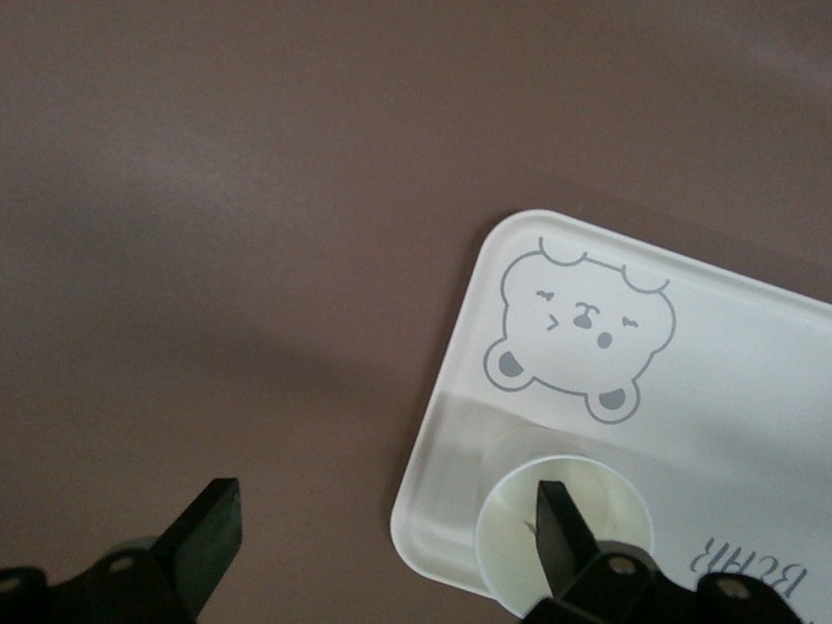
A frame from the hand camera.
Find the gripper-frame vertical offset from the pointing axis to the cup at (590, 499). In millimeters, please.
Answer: down by 45
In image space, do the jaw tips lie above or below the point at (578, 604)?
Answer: above
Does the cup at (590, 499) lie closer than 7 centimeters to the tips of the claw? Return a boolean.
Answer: false
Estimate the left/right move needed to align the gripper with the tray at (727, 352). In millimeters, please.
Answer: right by 188
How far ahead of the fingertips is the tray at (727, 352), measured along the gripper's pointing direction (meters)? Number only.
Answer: 0.129
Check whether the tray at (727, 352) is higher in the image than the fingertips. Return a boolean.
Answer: true
